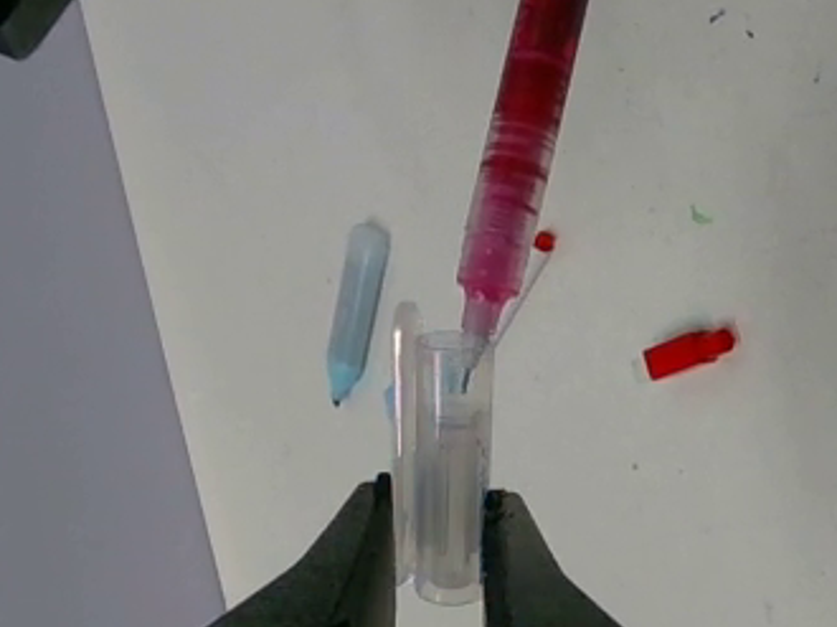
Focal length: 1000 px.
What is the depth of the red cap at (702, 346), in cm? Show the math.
Real size ≈ 3.4 cm
Endpoints: (648, 364), (735, 336)
Size in pixels = sqrt((735 - 648)^2 + (364 - 336)^2) = 91 px
Distance from the camera = focal length * real size / size in pixels = 1000 * 3.4 / 91 = 37.4 cm
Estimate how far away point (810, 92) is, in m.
0.321
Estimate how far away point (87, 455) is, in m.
0.683
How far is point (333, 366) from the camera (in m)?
0.544
